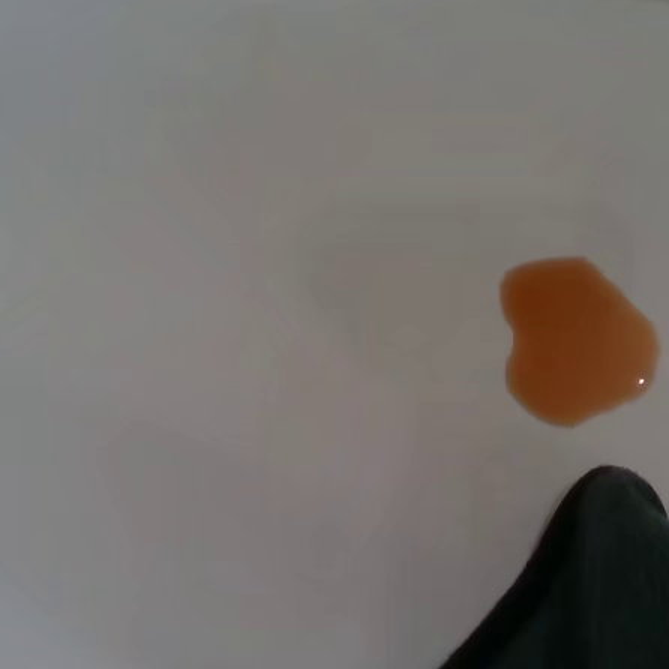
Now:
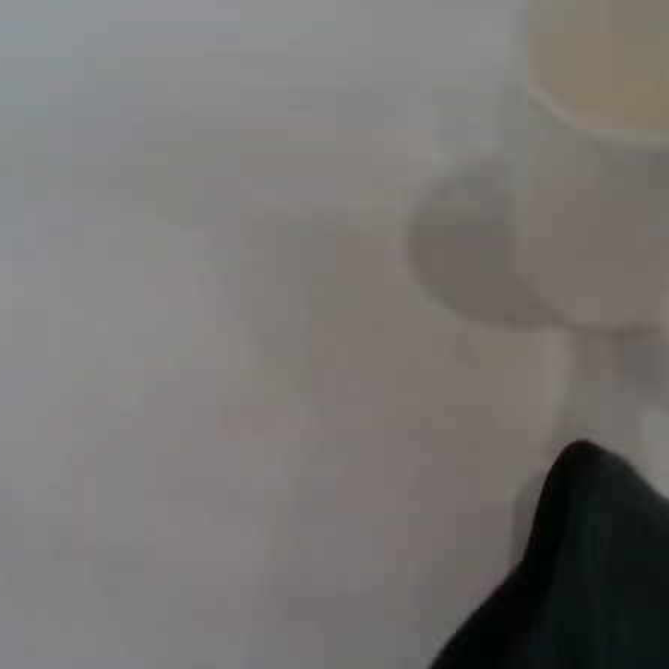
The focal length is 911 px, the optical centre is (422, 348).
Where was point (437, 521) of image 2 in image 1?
[549, 92]
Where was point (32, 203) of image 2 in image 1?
out of view
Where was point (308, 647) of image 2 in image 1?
[447, 141]
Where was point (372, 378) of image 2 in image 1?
[514, 4]
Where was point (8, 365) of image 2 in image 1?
out of view
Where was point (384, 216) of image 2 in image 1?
out of view
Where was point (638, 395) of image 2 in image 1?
out of view
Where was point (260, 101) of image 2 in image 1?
out of view
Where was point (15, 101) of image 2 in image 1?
out of view
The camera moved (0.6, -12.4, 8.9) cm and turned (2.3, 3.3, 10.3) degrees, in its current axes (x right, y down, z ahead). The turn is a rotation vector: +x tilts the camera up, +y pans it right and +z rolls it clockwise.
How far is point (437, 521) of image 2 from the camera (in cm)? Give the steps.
Match in image 1: (549, 92)
Lens distortion: small
With the camera's turn undone = (549, 92) rotated by (-2.3, -3.3, -10.3) degrees = (451, 118)
Disparity in y = 118 - 521 = -403 px
Pixels from centre = 118 - 348 = -230 px
Depth = (focal length * move down - pixels from centre * move ahead) / disparity = (911 * (-12.4) - (-230) * 8.9) / (-403) = (-11296.4 - (-2047)) / (-403) = -9249.4 / (-403) = 23.0 cm
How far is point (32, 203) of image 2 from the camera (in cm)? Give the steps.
Match in image 1: out of view, so can't triangulate
Depth by eye ~ 29.2 cm
